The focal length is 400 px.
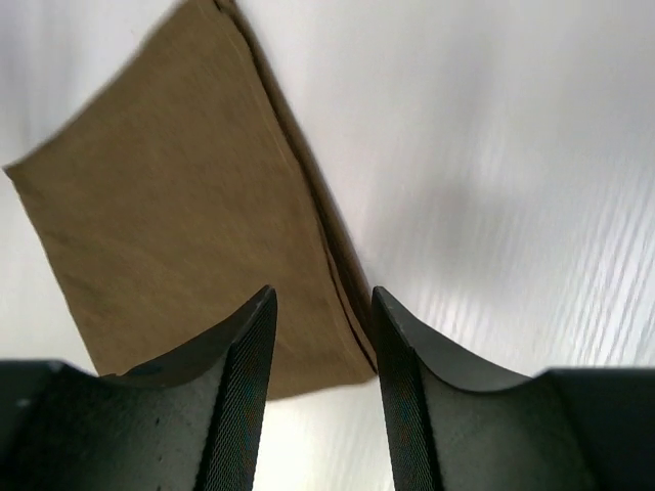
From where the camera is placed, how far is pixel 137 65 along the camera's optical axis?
0.270 meters

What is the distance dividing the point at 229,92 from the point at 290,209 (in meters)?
0.081

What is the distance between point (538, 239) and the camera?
0.608ft

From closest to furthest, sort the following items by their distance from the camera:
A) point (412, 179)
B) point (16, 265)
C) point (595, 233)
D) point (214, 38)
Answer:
point (595, 233) < point (412, 179) < point (214, 38) < point (16, 265)

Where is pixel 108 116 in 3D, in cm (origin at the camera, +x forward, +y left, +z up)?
(28.7, 15.7, 9.2)

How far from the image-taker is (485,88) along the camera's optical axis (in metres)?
0.182

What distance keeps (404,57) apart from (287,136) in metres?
0.076

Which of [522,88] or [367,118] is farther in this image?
[367,118]

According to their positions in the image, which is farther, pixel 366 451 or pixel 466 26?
pixel 366 451

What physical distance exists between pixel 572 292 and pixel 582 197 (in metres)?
0.043

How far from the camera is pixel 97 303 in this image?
31.8 cm

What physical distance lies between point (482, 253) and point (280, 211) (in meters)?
0.113

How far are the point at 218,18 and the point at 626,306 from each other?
0.852 ft

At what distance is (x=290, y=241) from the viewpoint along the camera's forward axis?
23.4 centimetres

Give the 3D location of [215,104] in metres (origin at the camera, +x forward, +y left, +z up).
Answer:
(0.248, 0.070, 0.086)

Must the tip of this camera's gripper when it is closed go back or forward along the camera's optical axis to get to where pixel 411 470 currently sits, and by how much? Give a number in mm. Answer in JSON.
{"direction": "back", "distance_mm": 72}

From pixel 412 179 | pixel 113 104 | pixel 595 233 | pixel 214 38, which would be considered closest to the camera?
pixel 595 233

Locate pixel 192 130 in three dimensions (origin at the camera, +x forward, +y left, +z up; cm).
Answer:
(25.8, 8.7, 7.3)

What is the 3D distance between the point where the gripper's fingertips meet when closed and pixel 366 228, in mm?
79

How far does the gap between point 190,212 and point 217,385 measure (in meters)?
0.211

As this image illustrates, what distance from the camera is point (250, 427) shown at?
0.099m

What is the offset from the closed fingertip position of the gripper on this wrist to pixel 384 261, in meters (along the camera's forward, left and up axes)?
(0.070, -0.033, 0.009)

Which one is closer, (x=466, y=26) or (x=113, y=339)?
(x=466, y=26)

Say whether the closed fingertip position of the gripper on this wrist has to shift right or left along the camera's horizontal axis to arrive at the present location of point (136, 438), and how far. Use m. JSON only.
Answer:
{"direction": "left", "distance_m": 0.021}

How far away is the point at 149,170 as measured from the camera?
276 millimetres

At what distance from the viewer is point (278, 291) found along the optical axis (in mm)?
242

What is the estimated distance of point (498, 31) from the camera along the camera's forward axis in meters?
0.175
